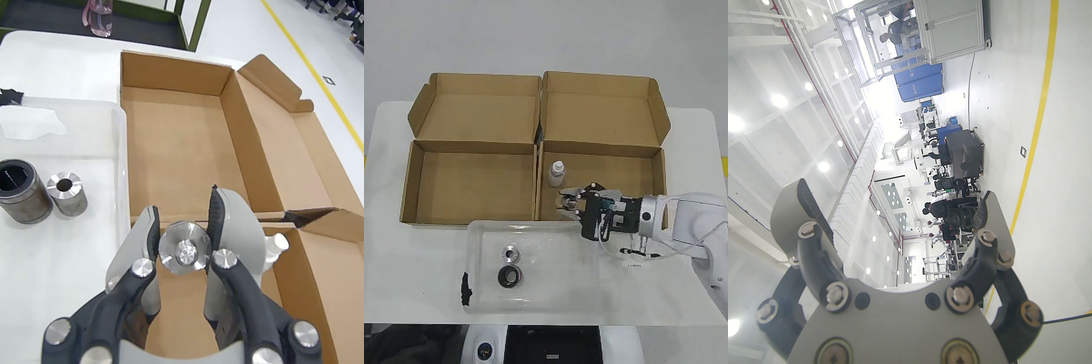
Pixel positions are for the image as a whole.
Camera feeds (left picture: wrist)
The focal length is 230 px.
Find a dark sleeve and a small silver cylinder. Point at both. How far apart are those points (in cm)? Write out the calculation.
Dark sleeve: pixel (16, 192), depth ≈ 23.8 cm
Small silver cylinder: pixel (67, 195), depth ≈ 27.0 cm
Offset across the image ≈ 3.8 cm
Depth offset = 27.0 - 23.8 = 3.2 cm
Straight-line distance = sqrt(offset across the image^2 + depth offset^2) = sqrt(3.8^2 + 3.2^2) = 5.0 cm
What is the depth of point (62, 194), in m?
0.27
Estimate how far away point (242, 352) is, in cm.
6.1
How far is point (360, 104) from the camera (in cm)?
206.1
